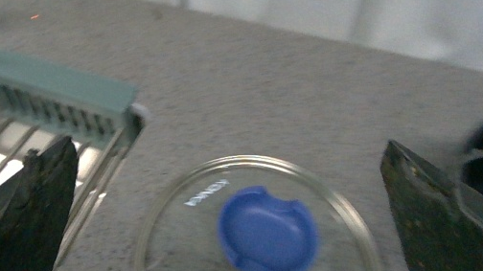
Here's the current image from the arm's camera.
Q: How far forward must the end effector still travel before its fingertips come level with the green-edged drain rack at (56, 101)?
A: 25.6 centimetres
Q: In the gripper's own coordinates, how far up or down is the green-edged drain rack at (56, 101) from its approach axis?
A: 15.0 centimetres down
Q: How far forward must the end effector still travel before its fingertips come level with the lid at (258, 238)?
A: 7.2 centimetres
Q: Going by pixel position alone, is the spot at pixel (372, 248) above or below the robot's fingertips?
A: below
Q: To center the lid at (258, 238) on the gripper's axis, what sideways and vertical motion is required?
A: 3.1 centimetres right, 13.0 centimetres down
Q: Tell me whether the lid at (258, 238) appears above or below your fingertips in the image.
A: below
